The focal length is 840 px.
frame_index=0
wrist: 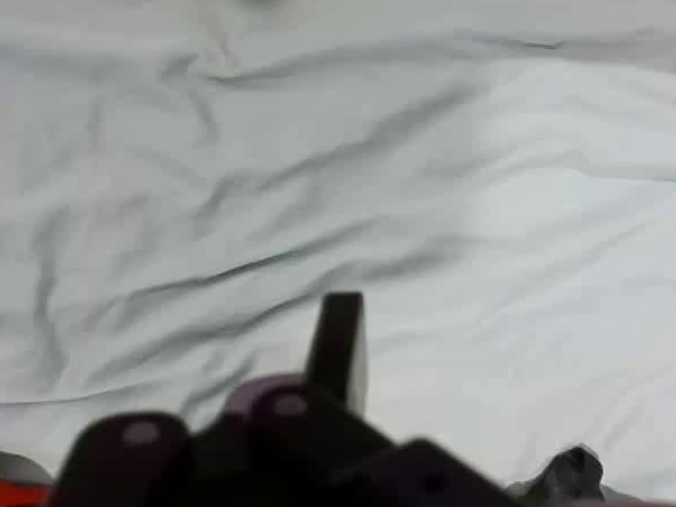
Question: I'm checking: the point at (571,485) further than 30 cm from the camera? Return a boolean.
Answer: true

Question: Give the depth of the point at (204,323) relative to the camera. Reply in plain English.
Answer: I'd say 53.6 cm.

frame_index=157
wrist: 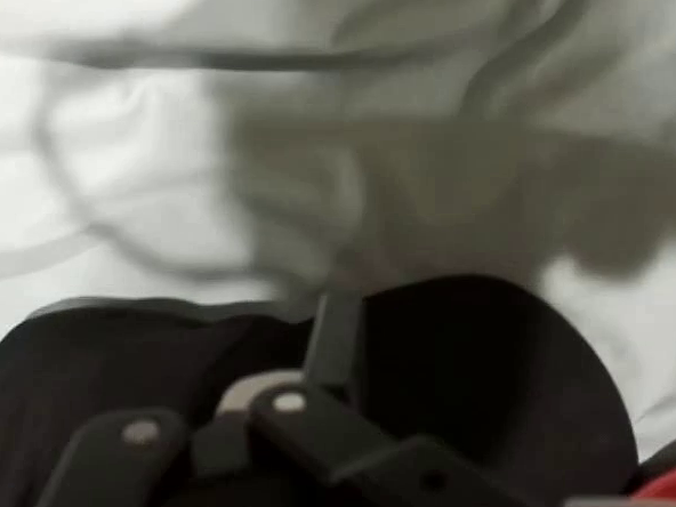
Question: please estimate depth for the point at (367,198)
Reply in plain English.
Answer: Estimated at 35.6 cm.

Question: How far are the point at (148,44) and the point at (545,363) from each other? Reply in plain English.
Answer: Around 21.0 cm.

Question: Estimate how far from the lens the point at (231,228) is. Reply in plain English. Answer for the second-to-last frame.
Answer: The depth is 52.1 cm.

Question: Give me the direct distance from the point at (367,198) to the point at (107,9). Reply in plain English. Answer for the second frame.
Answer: Estimated: 13.1 cm.

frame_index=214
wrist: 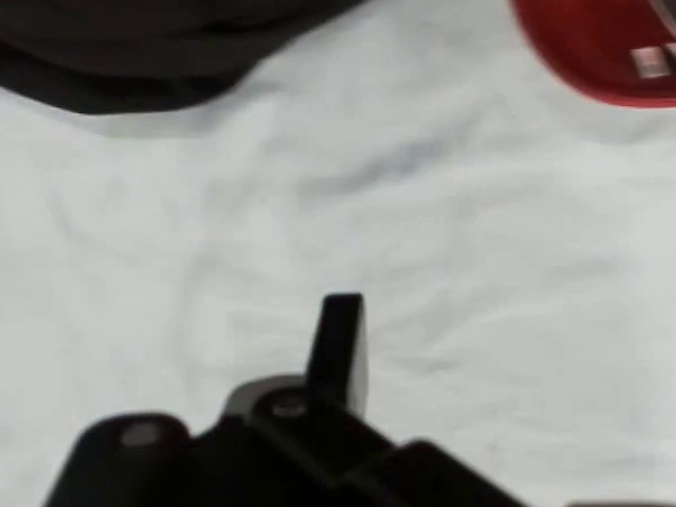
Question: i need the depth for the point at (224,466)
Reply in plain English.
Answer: I'd say 11.4 cm.

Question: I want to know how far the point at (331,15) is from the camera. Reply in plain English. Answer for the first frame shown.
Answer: Roughly 49.5 cm from the viewpoint.

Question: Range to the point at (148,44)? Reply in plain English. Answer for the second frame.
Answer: Approximately 35.5 cm.

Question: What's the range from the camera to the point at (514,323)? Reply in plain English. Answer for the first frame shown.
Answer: The point at (514,323) sits about 55.8 cm away.

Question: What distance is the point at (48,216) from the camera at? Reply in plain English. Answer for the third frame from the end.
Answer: It's roughly 51.2 cm from the lens.

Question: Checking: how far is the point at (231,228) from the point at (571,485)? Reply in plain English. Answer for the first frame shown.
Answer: Looks like 29.0 cm.

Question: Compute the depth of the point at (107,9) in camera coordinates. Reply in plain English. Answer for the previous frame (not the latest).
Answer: Estimated at 35.5 cm.

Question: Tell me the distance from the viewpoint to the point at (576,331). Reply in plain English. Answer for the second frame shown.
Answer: 34.8 cm or so.

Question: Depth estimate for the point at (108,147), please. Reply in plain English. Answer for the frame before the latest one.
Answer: 35.9 cm, roughly.

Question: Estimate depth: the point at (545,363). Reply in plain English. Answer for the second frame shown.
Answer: Around 34.3 cm.

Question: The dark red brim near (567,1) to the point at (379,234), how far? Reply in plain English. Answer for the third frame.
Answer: About 16.1 cm.

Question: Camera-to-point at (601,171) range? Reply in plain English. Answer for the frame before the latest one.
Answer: The camera is 34.8 cm from the point at (601,171).

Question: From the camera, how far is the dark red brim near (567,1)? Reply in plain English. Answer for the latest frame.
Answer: Somewhere near 36.4 cm.

